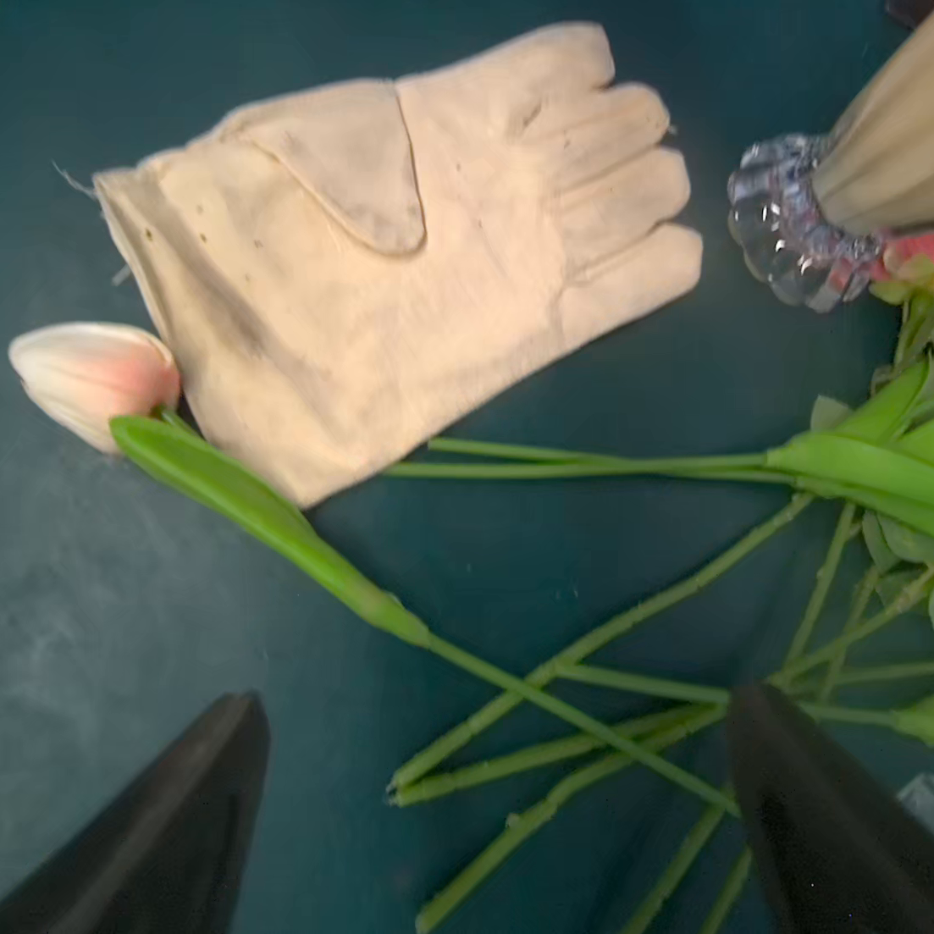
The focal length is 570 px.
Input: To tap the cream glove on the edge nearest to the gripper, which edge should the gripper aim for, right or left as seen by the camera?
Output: right
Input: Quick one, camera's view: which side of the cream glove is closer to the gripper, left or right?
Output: right
